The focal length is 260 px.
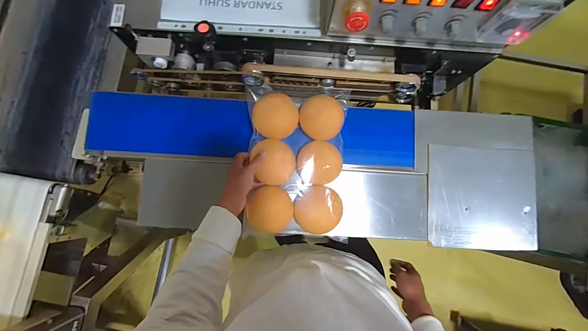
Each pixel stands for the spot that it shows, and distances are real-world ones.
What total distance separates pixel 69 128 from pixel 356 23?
2.479ft

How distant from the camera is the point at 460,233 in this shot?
1.865 feet

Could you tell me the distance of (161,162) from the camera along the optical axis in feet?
1.886

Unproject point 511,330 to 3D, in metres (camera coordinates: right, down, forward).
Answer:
(1.093, 0.825, 1.292)

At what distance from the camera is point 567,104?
4.322 feet

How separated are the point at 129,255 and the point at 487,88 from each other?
85.10 inches

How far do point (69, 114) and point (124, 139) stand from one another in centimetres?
20.6

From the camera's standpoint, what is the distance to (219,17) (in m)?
0.480

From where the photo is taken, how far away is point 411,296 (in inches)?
21.64

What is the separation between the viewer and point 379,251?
55.46 inches

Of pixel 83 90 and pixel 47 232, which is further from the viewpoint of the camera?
pixel 83 90

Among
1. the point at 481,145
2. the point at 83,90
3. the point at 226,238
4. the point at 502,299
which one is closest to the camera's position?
the point at 226,238

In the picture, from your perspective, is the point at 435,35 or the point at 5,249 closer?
the point at 435,35

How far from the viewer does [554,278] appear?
1.196 meters

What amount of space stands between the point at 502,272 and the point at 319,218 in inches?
50.61

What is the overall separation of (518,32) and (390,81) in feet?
0.687

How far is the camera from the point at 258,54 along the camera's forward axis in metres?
0.538

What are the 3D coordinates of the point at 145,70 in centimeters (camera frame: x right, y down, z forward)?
(-30.7, -19.7, 53.4)

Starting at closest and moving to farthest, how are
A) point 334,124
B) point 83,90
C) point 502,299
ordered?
point 334,124 < point 83,90 < point 502,299

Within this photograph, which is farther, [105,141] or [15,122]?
[15,122]

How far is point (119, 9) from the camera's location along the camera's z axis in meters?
0.475

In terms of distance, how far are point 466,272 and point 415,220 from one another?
1050mm

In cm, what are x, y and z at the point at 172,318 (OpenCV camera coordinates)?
(-15.9, 20.0, 33.5)
